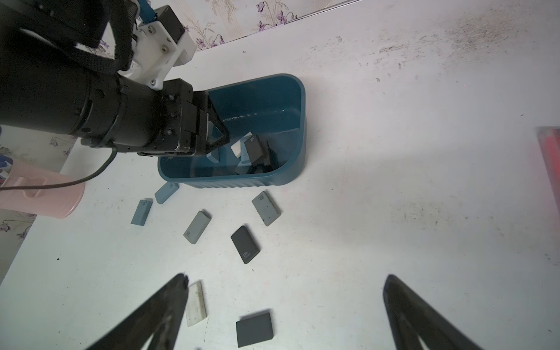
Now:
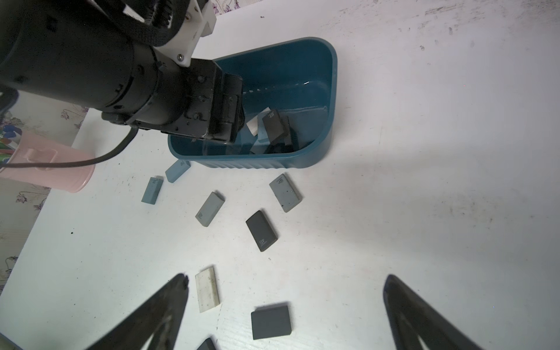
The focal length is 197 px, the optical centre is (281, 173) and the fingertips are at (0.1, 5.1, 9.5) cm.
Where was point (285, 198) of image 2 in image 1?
[265, 212]
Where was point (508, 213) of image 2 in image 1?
[449, 216]
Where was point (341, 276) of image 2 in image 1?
[316, 280]
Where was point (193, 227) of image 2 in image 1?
[181, 245]
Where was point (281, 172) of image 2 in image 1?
[262, 190]
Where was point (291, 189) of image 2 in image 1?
[271, 204]
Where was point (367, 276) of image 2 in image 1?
[338, 279]
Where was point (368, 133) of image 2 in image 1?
[336, 153]
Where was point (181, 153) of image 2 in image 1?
[170, 176]
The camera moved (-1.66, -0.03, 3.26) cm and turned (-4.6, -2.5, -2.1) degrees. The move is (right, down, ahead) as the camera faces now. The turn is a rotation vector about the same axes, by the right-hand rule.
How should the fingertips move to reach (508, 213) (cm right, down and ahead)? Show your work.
Same point in image 1: (449, 216)
Lens distortion: small
Corrected for the turn = (449, 216) rotated by (4.6, 2.5, 2.1) degrees = (460, 207)
Disparity in x = 460 − 508 = -48 px
Pixels from centre = 460 − 281 = 179 px
Depth = (focal length × move right − pixels from centre × move ahead) / disparity = (197 × (-1.66) − 179 × 3.26) / (-48) = (-327.02 − 583.54) / (-48) = -910.56 / (-48) = 19.0 cm
Right of the camera ≈ 22.0 cm
Down from the camera ≈ 3.6 cm
From the fingertips = (right, down, depth) − fingertips = (22.0, 3.6, 19.0) − (0.1, 5.1, 9.5) = (21.9, -1.5, 9.5) cm
Between the fingers? no
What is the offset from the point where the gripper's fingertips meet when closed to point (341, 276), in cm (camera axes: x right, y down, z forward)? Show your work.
Same point in image 1: (316, 280)
Lens distortion: small
Corrected for the turn = (316, 280) rotated by (4.6, 2.5, 2.1) degrees = (320, 262)
Disparity in x = 320 − 341 = -21 px
Pixels from centre = 320 − 281 = 39 px
Depth = (focal length × move right − pixels from centre × move ahead) / disparity = (197 × (-1.66) − 39 × 3.26) / (-21) = (-327.02 − 127.14) / (-21) = -454.16 / (-21) = 21.6 cm
Right of the camera ≈ 6.5 cm
Down from the camera ≈ 10.5 cm
From the fingertips = (right, down, depth) − fingertips = (6.5, 10.5, 21.6) − (0.1, 5.1, 9.5) = (6.4, 5.4, 12.1) cm
Between the fingers? no
